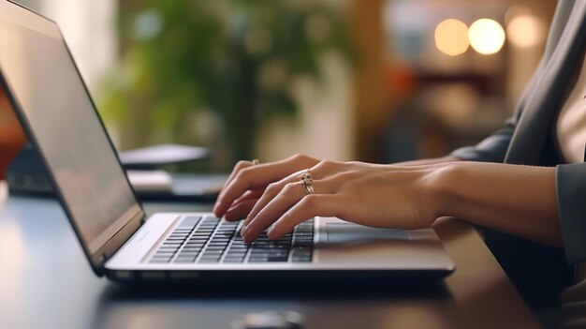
* **sensor-to-laptop touchpad distance (centimeters):** 91.7
* **front-most of pixel <432, 279>, pixel <563, 126>:** pixel <432, 279>
* **viewer distance to the laptop keyboard (centimeters):** 89.8
